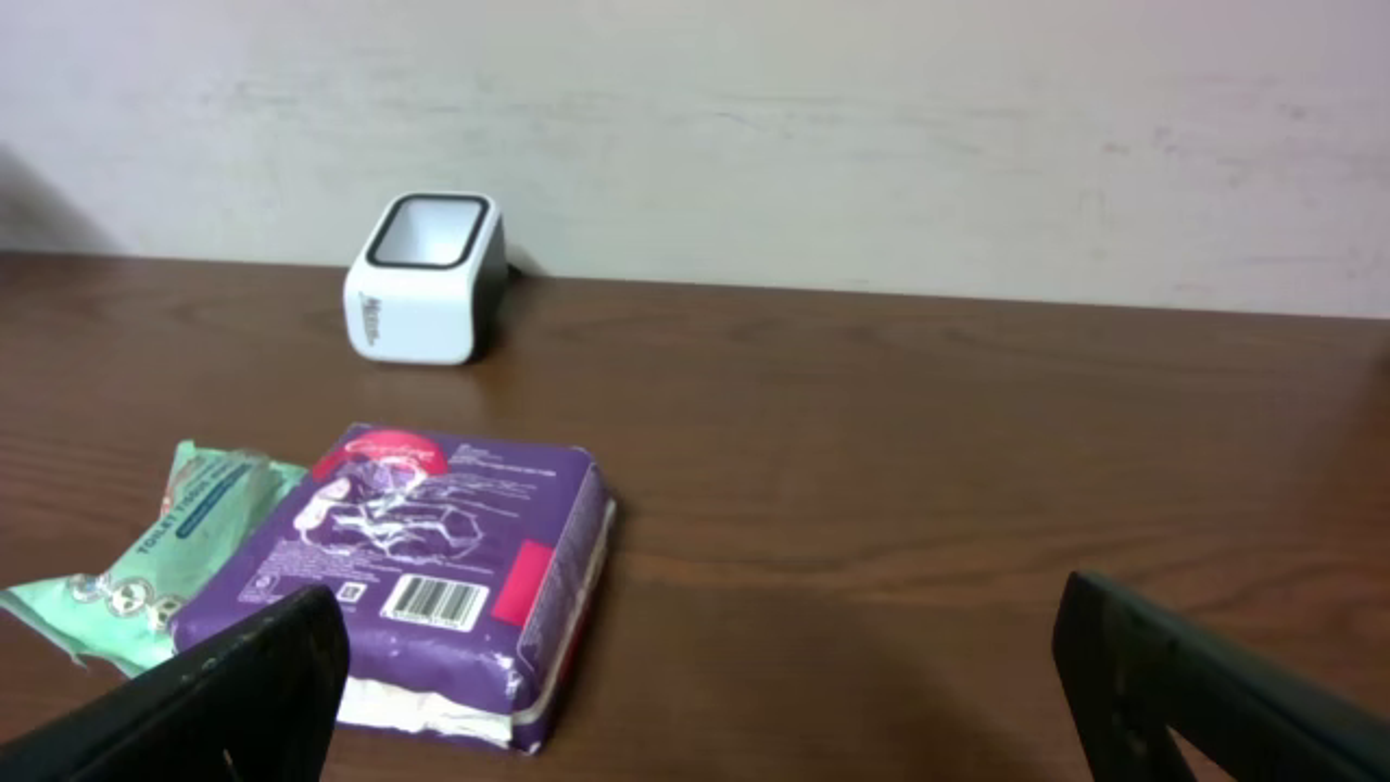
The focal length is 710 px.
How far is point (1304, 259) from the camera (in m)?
0.534
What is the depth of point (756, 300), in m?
0.571
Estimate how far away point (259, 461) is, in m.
0.320
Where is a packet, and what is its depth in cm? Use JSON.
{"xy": [103, 615], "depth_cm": 25.2}
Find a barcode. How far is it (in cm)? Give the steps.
Position in the image: (431, 600)
Edges: (391, 594), (481, 610)
Size in pixels = √((481 − 391)² + (610 − 594)²) = 91 px
Physical size ≈ 3.1 cm
Depth = focal length × physical size ÷ size in pixels = 710 × 3.1 ÷ 91 = 24.2 cm
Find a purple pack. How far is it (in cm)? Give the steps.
Position in the image: (446, 528)
Edges: (237, 552), (585, 605)
Size in pixels = √((585 − 237)² + (605 − 552)²) = 352 px
Physical size ≈ 12.7 cm
Depth = focal length × physical size ÷ size in pixels = 710 × 12.7 ÷ 352 = 25.6 cm
